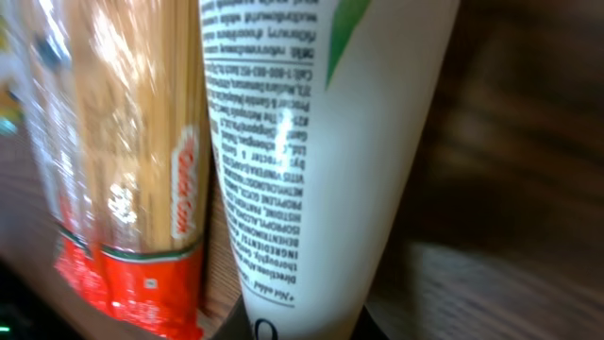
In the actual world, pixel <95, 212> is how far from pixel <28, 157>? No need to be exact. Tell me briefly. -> About 17 cm apart.
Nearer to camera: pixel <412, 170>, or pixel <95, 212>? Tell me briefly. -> Pixel <412, 170>.
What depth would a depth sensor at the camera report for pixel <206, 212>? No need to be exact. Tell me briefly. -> Depth: 14 cm.
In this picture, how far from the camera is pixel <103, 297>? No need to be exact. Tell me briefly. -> 15 cm.
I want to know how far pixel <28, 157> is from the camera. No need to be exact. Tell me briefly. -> That's 23 cm.
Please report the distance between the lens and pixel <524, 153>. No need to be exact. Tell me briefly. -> Looks like 8 cm.
